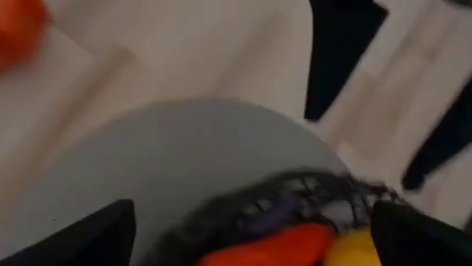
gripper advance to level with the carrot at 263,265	11.9 centimetres
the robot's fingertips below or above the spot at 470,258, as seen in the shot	above
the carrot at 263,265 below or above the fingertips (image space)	below
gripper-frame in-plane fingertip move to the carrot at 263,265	right 1.7 centimetres / down 10.3 centimetres
